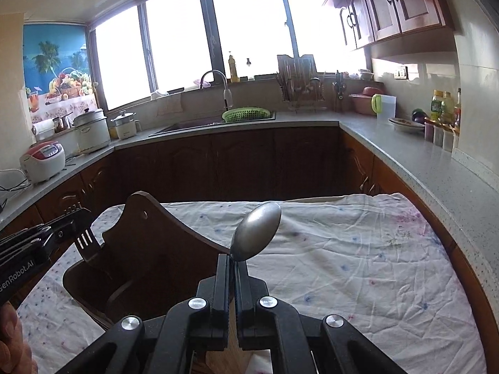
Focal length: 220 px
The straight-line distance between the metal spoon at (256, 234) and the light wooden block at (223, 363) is 92 mm.
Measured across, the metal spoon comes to 18 mm.
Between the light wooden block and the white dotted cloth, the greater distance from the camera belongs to the white dotted cloth.
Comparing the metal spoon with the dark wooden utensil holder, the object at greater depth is the dark wooden utensil holder.
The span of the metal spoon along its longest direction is 38 mm.
